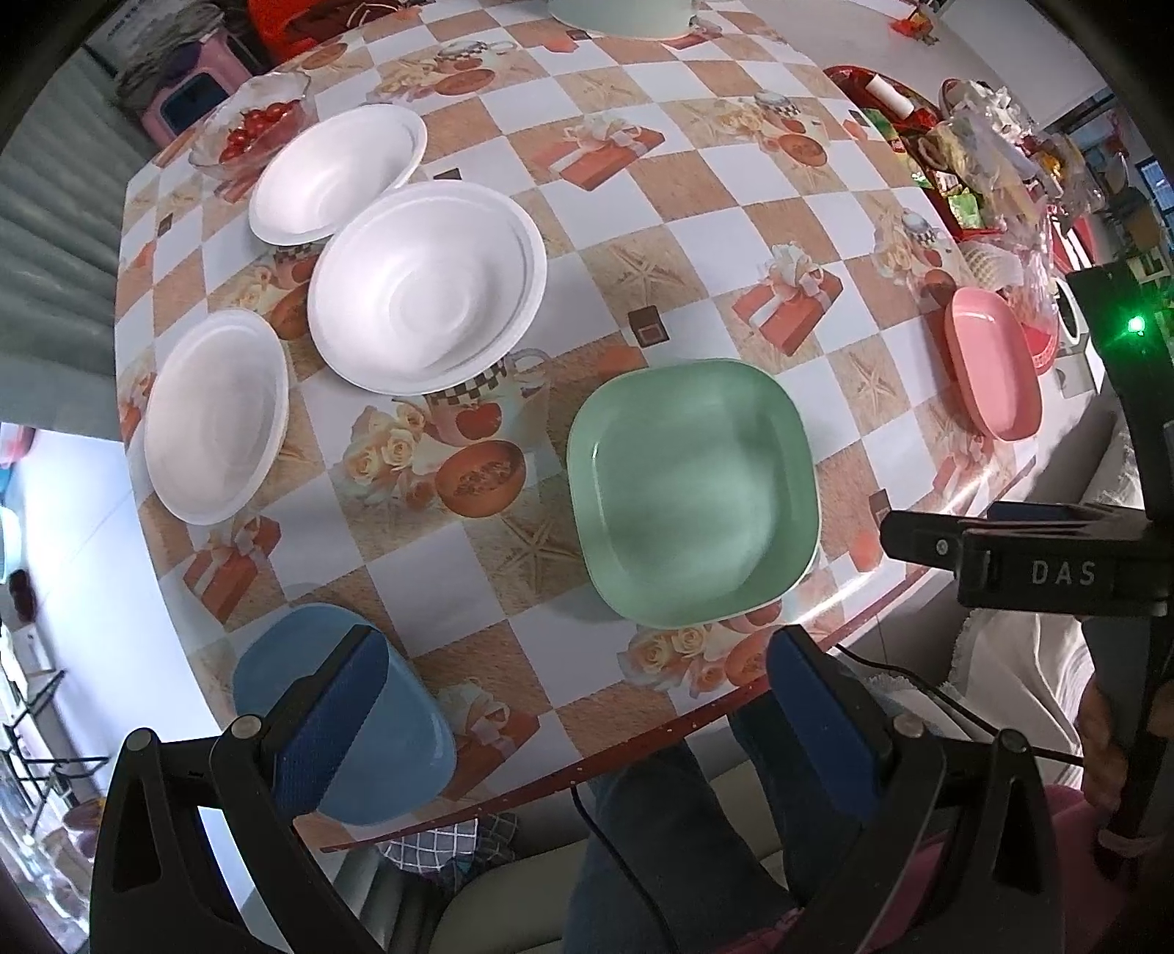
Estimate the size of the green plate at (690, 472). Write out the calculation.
Actual span ≈ 13.6 cm
Opposite edges: (673, 366), (715, 619)
Apparent span = √((715 − 673)² + (619 − 366)²) = 256 px
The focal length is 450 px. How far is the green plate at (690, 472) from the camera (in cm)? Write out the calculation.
Depth = focal length × actual span ÷ apparent span = 450 × 13.6 ÷ 256 = 23.9 cm
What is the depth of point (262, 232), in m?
0.197
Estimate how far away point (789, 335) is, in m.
0.260
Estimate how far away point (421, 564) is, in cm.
23.5
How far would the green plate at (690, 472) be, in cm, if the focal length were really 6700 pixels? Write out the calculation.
Depth = focal length × actual span ÷ apparent span = 6700 × 13.6 ÷ 256 = 355.9 cm
